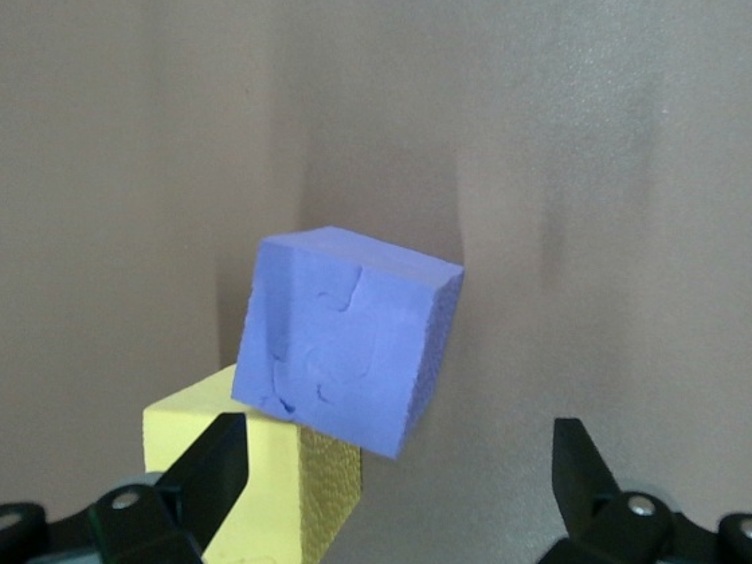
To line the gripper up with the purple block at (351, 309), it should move 0.7 in to the left and 1.6 in up.
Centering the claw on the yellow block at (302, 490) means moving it 1.4 in to the left and 1.0 in down.
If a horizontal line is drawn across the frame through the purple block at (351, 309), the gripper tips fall below it.
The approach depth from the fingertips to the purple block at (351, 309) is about 0.4 in.
